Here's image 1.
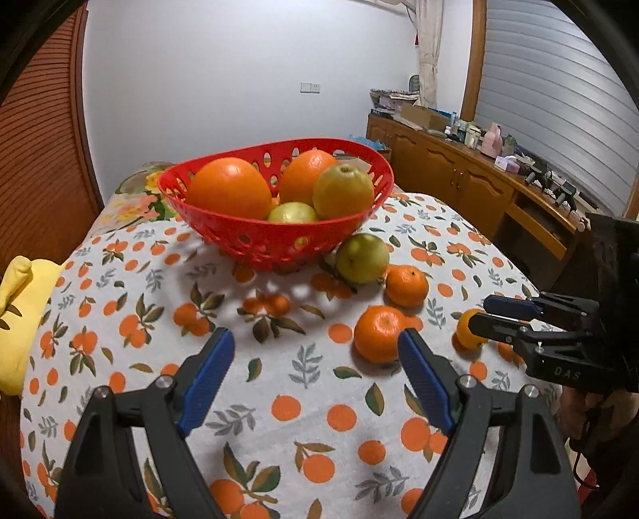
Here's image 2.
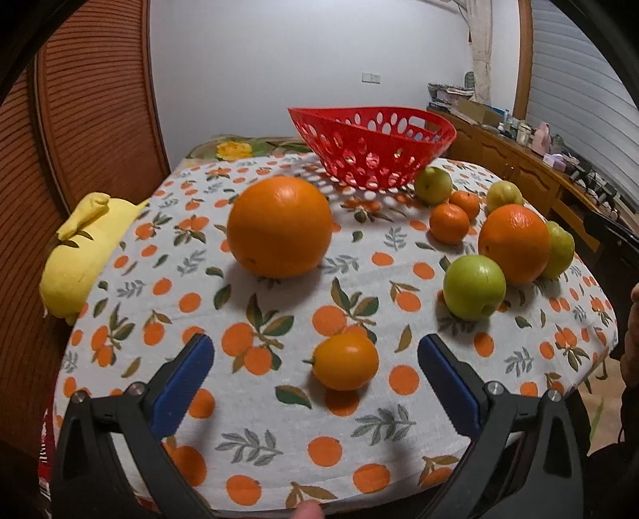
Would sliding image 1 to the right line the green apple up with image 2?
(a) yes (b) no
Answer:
(a)
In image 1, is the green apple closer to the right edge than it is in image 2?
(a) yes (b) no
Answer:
(b)
